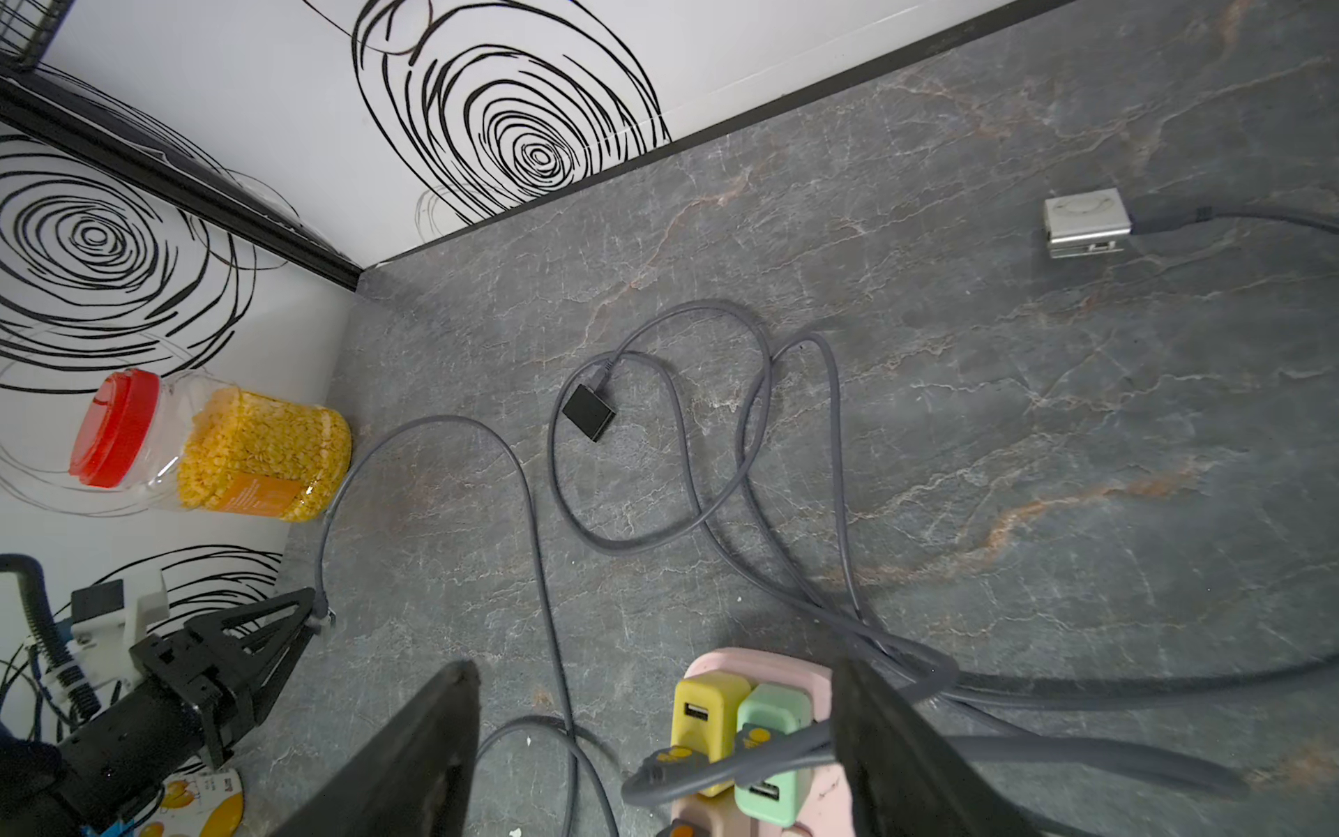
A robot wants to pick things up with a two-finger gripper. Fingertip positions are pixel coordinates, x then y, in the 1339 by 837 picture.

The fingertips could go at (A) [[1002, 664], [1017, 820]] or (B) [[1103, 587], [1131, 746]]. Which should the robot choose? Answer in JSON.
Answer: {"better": "A", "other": "misses"}

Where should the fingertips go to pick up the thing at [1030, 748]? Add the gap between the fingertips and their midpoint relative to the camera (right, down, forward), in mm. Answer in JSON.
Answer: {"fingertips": [[1027, 701], [1040, 790]], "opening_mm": 31, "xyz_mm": [163, 131, 201]}

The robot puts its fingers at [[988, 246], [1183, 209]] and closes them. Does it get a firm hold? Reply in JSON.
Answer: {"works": true}

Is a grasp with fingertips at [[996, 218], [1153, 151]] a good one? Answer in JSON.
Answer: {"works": false, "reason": "slips"}

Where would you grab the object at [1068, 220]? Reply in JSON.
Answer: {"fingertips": [[1017, 241], [1146, 223]]}

